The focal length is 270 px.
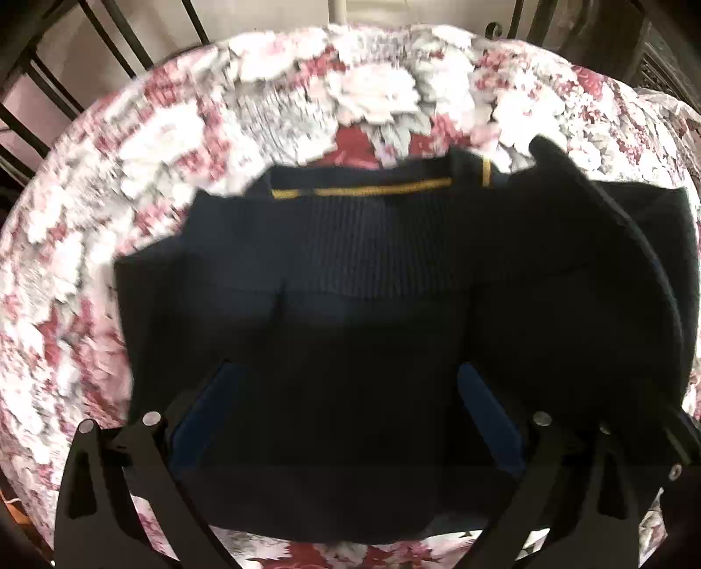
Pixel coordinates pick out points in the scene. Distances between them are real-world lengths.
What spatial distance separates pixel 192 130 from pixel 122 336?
0.177 meters

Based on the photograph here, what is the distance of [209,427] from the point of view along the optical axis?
0.082 metres

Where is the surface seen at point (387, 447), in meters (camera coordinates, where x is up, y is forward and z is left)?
(-0.070, 0.104, -0.018)

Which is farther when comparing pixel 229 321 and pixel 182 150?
pixel 182 150

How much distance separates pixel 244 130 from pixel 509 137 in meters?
0.207

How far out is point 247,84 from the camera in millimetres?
171

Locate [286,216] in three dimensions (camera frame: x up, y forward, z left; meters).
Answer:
(0.039, 0.140, 0.032)

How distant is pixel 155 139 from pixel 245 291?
0.610 ft

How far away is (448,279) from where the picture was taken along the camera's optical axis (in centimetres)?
12.6

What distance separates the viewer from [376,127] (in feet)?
0.546

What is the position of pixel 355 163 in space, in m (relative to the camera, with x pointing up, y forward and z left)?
(0.083, 0.166, -0.006)

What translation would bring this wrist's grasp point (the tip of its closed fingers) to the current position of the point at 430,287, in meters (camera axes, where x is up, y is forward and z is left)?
(0.035, -0.004, -0.041)

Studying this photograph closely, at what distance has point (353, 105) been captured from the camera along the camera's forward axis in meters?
0.164

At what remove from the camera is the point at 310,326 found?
129mm

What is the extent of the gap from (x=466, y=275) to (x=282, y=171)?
124 millimetres

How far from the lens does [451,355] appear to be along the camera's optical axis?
117 millimetres

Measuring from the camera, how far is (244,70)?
0.564ft

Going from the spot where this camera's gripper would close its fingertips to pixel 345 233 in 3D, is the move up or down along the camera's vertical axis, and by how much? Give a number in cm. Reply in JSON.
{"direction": "up", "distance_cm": 6.2}

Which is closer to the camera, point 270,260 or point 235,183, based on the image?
point 270,260

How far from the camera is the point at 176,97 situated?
171 millimetres

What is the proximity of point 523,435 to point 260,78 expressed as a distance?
11.08 inches

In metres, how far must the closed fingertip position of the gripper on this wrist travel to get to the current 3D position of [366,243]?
0.058

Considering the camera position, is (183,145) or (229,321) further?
(183,145)

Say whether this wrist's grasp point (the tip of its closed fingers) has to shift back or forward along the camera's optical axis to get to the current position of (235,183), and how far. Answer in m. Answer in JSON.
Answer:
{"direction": "forward", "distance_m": 0.036}

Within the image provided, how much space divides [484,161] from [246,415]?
202 millimetres
